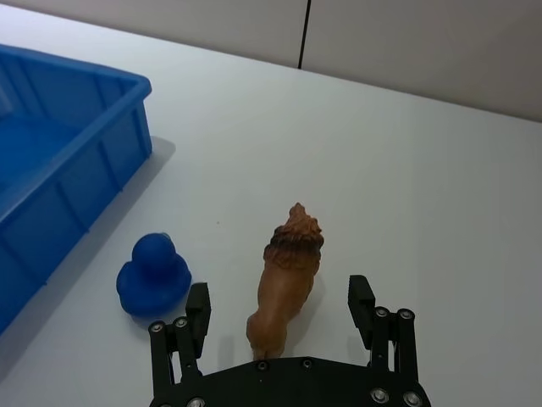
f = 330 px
Operator: Camera distance of the blue round-headed toy? In cm, please. Just the number.
Robot: 20.3
Operator: Give me the width of the blue round-headed toy, please. In cm, please. Just the number.
Robot: 4.4
